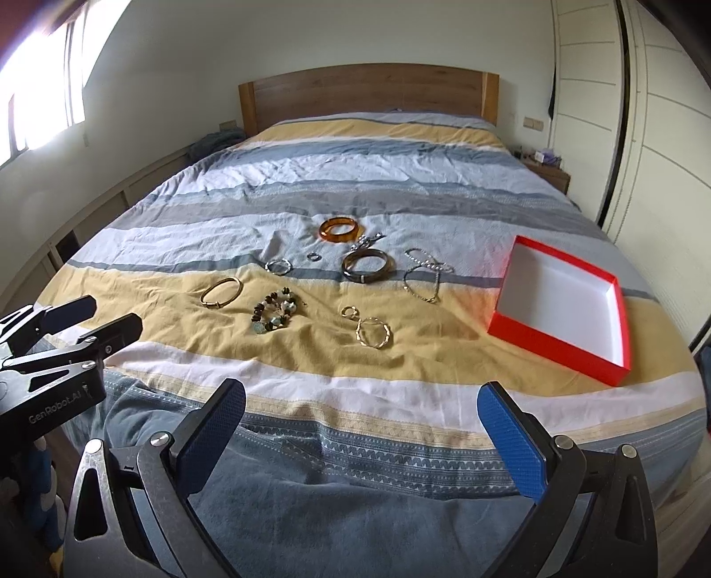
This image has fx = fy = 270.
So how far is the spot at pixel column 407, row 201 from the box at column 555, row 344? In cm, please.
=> 44.6 cm
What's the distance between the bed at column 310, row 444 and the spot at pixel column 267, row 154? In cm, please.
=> 129.1 cm
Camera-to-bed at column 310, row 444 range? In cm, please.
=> 21.7 cm
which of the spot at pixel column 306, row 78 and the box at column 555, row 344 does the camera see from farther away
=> the spot at pixel column 306, row 78
